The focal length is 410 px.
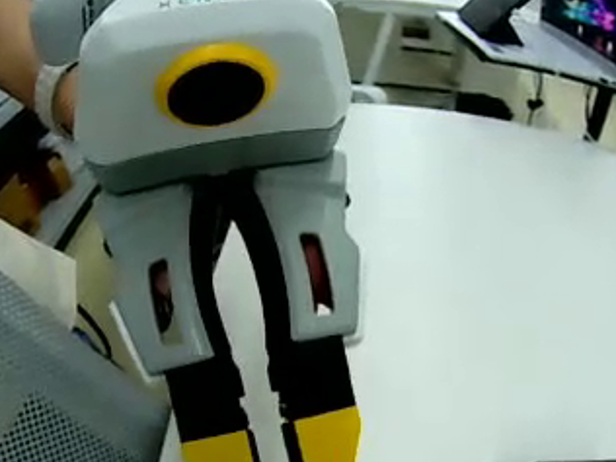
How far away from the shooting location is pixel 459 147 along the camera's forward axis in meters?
0.49

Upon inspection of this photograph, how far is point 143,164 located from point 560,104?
2810 millimetres

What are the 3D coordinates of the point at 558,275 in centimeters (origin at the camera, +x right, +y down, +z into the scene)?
(22.3, 2.5, 32.1)

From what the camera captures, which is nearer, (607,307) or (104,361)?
(104,361)

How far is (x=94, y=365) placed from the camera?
20.7 cm

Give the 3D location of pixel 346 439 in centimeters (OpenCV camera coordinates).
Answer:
(1.2, 6.1, 11.1)

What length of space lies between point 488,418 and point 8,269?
0.30 metres

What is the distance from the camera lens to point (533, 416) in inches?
8.78

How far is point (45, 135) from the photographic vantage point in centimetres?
155.2

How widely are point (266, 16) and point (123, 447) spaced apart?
0.25 meters

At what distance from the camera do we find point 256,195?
13.2 cm

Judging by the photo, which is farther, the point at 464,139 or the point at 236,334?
the point at 464,139

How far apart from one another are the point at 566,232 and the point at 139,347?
1.337 ft

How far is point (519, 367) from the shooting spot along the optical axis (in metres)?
0.25

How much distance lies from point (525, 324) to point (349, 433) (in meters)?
0.23

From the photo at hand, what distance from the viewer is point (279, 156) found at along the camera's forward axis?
0.13 meters

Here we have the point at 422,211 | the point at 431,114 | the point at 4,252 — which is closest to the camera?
the point at 4,252

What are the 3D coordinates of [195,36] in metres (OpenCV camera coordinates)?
(-0.023, -0.045, 0.083)

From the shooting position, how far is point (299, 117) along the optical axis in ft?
0.35

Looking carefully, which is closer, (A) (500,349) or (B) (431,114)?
(A) (500,349)

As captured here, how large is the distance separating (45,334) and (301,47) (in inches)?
7.53

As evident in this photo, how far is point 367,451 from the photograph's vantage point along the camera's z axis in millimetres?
213

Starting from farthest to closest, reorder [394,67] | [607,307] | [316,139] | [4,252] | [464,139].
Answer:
[394,67]
[464,139]
[607,307]
[4,252]
[316,139]
